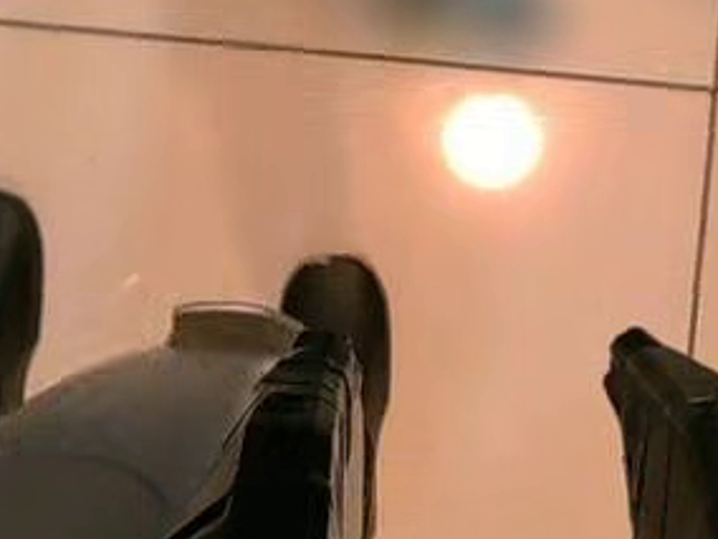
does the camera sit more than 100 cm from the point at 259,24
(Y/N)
N
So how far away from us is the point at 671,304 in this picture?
It's about 61.2 cm away.
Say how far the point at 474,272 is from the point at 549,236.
That's roughly 5.0 cm.
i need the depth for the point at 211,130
61.6 cm.
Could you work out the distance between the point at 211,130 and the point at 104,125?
Roughly 6.4 cm.
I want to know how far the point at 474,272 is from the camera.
I'd say 62.1 cm.
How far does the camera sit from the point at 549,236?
61.5 cm from the camera.
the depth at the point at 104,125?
I'd say 61.6 cm.
